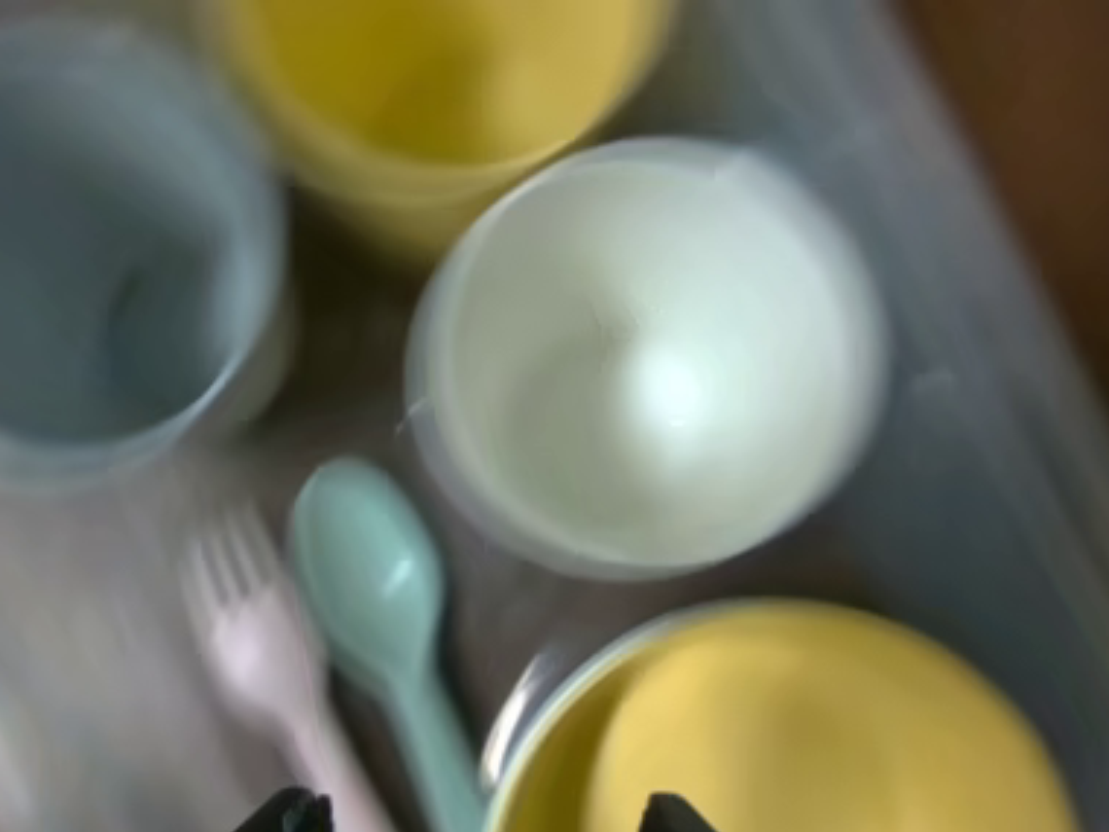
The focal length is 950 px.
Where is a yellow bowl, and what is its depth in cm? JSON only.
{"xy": [783, 710], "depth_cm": 23.0}
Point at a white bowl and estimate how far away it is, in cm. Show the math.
Location: (646, 334)
Endpoints: (536, 180), (756, 545)
Size in pixels = √((756 − 536)² + (545 − 180)²) = 426 px
True size ≈ 7.4 cm
Distance from the camera = focal length × true size / size in pixels = 950 × 7.4 / 426 = 16.5 cm
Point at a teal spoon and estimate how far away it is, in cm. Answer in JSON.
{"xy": [369, 567], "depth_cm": 25.3}
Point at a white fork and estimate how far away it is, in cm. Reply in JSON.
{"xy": [258, 637], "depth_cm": 25.3}
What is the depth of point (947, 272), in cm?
25.5
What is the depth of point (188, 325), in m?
0.25
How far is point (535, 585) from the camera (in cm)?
25.3
